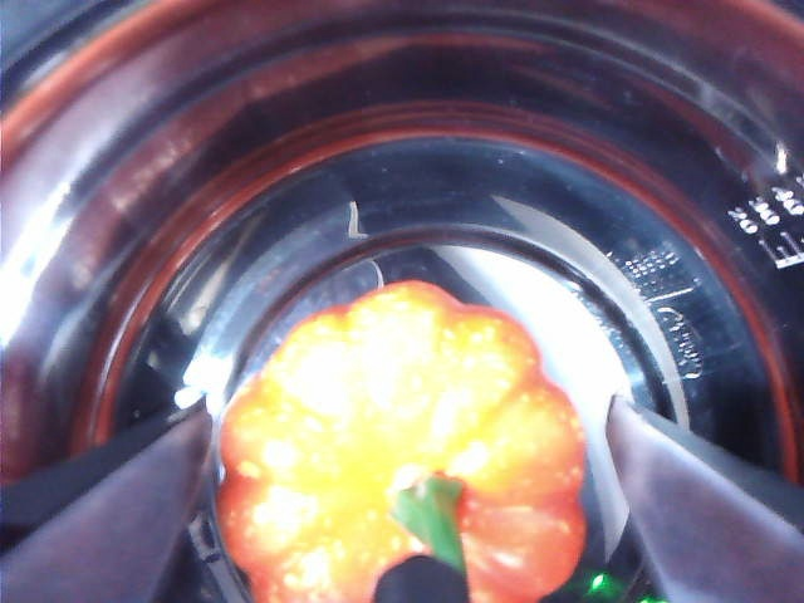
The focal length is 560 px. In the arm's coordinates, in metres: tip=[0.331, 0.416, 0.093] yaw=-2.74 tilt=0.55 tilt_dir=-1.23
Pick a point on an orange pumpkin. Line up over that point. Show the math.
Orange pumpkin: at (376, 402)
Going straight down, the gripper lands at: (411, 409)
Error right in the image: about -0.008 m
Error up in the image: about 0.002 m
Image right, in the arm's axes = (cos(yaw), sin(yaw)) = (cos(-2.74), sin(-2.74)) = (-0.920, -0.391)
Image up, in the arm's axes = (-sin(yaw), cos(yaw)) = (0.391, -0.920)
Move = error right * image right + error up * image up = -0.008 * (-0.920, -0.391) + 0.002 * (0.391, -0.920) = (0.008, 0.001) m
Goal = tip + move = (0.331, 0.416) + (0.008, 0.001) = (0.339, 0.417) m
Distance to move = sqrt(0.008^2 + 0.001^2) = 0.008 m
Lined up already (within 0.02 m)? 0.008 < 0.02, so yes
